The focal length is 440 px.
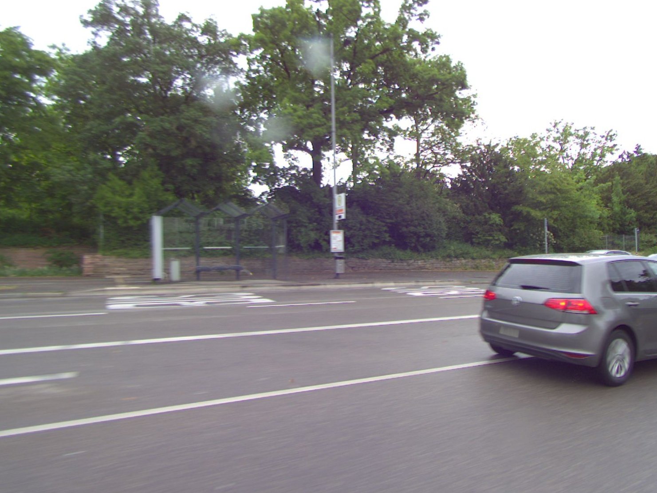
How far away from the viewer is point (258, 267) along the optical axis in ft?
72.6

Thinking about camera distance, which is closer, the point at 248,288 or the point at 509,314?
the point at 509,314

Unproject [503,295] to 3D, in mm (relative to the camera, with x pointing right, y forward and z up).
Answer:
(1757, 4283, -472)

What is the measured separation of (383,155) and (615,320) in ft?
59.7

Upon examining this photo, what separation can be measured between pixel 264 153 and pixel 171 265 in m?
6.54

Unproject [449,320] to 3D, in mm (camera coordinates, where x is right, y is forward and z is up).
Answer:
(1299, 4626, -762)

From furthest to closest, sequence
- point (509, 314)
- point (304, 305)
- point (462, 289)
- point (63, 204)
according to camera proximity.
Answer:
point (63, 204) > point (304, 305) > point (462, 289) > point (509, 314)

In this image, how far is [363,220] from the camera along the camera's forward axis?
24.6 m

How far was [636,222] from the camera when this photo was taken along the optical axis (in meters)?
37.9

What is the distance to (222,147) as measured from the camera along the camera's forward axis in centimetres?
2326

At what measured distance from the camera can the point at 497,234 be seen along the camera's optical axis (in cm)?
2889

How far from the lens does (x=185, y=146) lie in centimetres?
2177

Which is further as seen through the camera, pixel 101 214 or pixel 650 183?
pixel 650 183

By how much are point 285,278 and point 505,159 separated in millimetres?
20850

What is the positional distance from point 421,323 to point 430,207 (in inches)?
888

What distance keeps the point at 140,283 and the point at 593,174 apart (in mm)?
41533

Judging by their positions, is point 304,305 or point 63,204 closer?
point 304,305

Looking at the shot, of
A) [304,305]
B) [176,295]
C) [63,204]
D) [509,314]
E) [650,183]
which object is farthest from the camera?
[650,183]

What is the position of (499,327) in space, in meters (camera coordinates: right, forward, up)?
(1.66, 4.16, -0.76)

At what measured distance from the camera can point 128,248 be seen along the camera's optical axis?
1988 centimetres

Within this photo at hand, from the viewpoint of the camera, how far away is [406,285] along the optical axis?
16.7 metres

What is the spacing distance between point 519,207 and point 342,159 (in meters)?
15.8

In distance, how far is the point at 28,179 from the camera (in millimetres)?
22197
